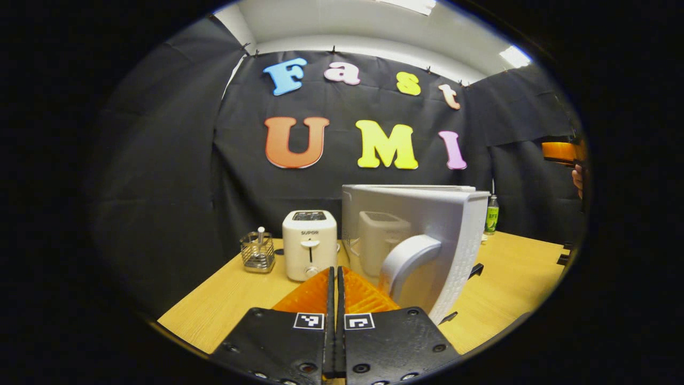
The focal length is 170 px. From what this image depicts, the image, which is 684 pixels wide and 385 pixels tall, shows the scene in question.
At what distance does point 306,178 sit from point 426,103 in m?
0.941

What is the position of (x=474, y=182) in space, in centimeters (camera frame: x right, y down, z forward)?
(92.1, -10.0, 89.5)

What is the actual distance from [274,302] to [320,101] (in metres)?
0.972

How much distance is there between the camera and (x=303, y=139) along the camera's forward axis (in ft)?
2.525

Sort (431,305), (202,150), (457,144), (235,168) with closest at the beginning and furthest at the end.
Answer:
1. (431,305)
2. (202,150)
3. (235,168)
4. (457,144)

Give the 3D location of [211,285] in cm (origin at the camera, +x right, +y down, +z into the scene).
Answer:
(-29.1, 23.3, 25.3)

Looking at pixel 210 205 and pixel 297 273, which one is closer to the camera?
pixel 297 273

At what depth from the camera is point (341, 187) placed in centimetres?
79.5

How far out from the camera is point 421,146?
0.865 metres

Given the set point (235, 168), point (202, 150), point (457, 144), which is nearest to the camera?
point (202, 150)

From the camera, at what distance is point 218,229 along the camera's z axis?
64.4cm

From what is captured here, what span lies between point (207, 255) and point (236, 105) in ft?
2.767

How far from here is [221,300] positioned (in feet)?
0.705

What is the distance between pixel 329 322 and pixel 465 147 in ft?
4.150

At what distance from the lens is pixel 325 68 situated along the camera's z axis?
782 millimetres

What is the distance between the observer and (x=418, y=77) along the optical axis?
864 mm

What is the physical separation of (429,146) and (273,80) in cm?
100.8

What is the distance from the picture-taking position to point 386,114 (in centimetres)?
85.1

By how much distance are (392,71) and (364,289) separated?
1.327 meters

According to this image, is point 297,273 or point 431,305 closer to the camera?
point 431,305

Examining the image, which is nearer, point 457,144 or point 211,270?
point 211,270

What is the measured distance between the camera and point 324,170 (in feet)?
2.582

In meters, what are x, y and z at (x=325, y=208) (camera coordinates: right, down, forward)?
(-0.064, 0.069, 0.779)
